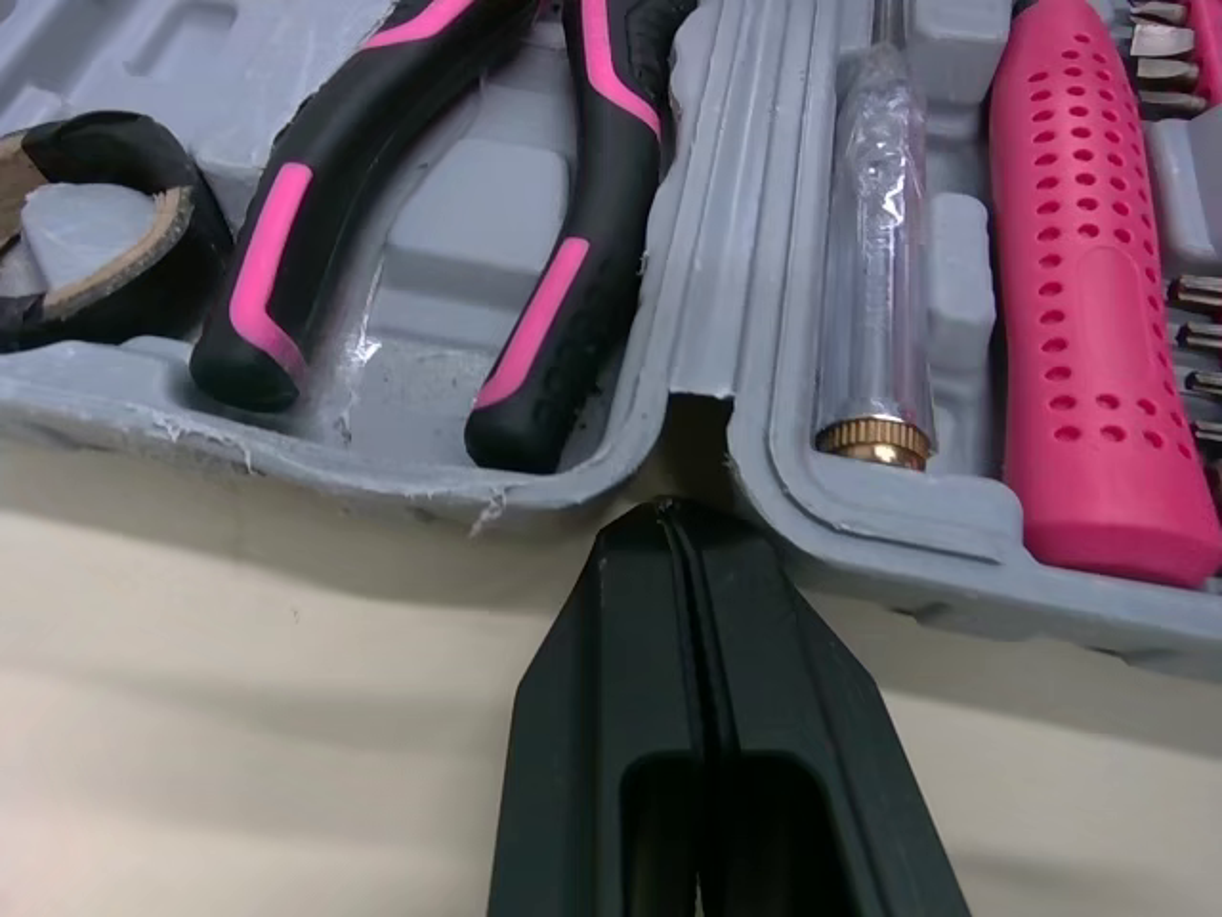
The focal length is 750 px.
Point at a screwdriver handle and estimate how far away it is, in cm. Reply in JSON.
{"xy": [1104, 476], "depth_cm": 8.4}
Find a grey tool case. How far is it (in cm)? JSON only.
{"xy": [451, 253], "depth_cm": 10.5}
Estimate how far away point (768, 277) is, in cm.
9.6
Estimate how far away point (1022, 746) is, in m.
0.087
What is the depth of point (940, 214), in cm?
10.7
